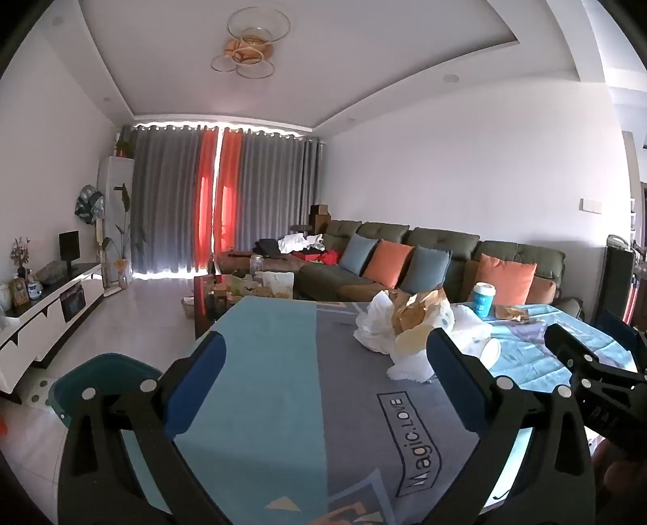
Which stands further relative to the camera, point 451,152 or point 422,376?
point 451,152

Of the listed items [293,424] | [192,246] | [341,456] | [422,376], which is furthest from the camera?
[192,246]

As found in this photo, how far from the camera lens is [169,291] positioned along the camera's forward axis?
107.75 inches

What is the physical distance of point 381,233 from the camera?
8.512 ft

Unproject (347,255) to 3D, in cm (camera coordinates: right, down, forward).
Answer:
(23.1, -8.1, 268.8)

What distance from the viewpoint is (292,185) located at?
4.14m

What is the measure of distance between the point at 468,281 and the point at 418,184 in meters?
1.33

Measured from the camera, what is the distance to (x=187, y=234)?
3.46m

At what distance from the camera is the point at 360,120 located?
3217 mm

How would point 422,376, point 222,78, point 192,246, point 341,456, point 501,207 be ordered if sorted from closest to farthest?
point 341,456
point 422,376
point 501,207
point 222,78
point 192,246

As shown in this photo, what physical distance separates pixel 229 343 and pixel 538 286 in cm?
166.3

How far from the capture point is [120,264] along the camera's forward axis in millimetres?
2519

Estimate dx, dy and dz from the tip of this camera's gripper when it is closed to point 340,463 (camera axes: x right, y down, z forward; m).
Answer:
(0.013, 0.138, 0.032)

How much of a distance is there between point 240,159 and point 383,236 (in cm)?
268.8

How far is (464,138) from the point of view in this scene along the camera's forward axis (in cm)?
188.8

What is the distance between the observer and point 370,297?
175.4 centimetres

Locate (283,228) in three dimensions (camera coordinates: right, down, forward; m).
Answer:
(-0.721, -0.593, 4.194)

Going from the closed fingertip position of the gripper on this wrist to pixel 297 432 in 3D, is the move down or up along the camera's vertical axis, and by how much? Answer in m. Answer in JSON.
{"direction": "down", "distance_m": 0.129}

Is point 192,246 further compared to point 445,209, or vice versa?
point 192,246

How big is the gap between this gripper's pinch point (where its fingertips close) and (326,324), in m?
0.35

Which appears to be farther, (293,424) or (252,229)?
(252,229)

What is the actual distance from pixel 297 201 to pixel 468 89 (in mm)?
3235

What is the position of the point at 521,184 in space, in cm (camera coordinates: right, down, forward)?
(156.3, -62.4, 144.9)

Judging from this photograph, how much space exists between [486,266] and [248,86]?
3043 millimetres

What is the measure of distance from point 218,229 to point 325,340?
3767 millimetres

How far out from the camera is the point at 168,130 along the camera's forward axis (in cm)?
296.6

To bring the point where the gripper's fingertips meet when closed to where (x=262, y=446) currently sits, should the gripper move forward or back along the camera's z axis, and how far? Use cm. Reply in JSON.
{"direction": "forward", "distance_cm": 4.4}
